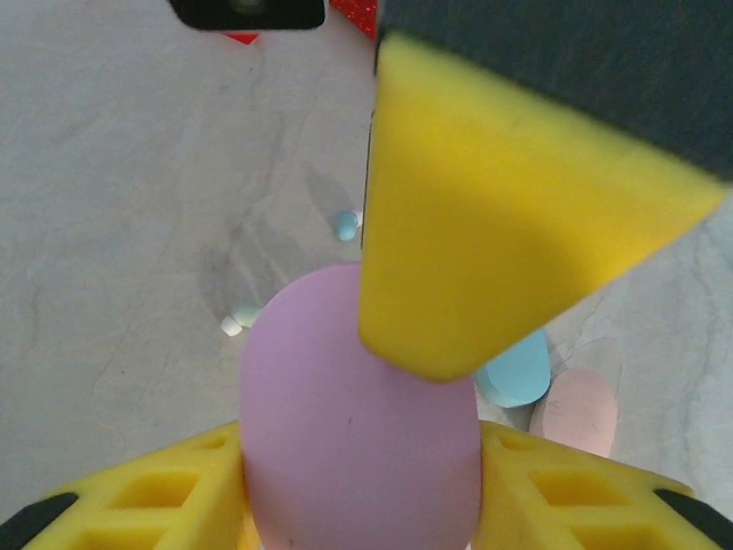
Could you estimate how far the blue earbud at pixel x=346, y=225 is from the camera? Answer in millimetres. -> 311 millimeters
How far does the mint earbud at pixel x=243, y=315 lie from the point of view of this shot? Answer in millimetres. -> 274 millimeters
If I'm looking through this camera, how far away is the surface at x=278, y=251? Answer in millimetres. -> 306 millimeters
Give me the depth of the purple case at pixel x=356, y=425. Answer in millimetres. -> 68 millimeters
